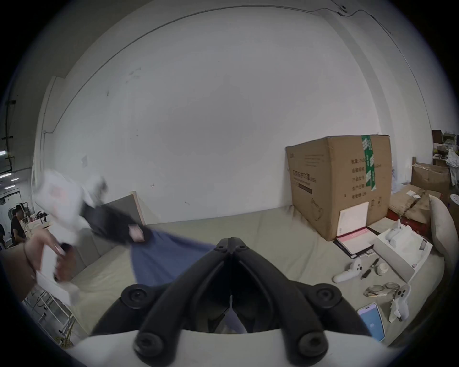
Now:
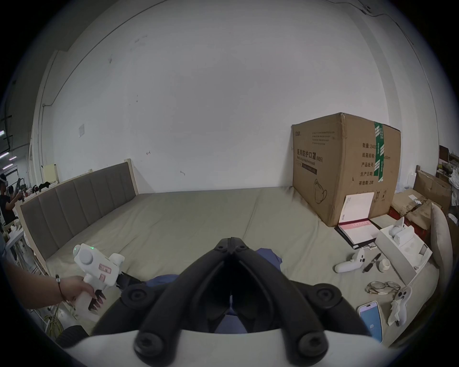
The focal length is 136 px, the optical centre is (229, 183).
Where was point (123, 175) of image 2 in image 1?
[129, 207]
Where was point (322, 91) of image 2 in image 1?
[310, 109]
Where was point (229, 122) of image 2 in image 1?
[226, 152]
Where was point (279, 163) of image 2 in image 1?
[277, 185]
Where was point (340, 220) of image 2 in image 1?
[337, 233]
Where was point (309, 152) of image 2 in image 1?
[304, 173]
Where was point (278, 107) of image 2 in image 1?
[271, 132]
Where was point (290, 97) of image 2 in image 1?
[281, 120]
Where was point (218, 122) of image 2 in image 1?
[216, 153]
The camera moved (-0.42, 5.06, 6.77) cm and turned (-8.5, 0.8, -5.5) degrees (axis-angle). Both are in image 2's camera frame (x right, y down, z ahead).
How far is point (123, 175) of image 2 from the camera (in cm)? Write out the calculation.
Match in image 1: (129, 207)
Lens distortion: too large to triangulate
Estimated depth ≈ 102.7 cm
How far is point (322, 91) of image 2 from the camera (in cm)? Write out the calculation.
Match in image 1: (310, 109)
Lens distortion: too large to triangulate
Estimated depth ≈ 78.8 cm
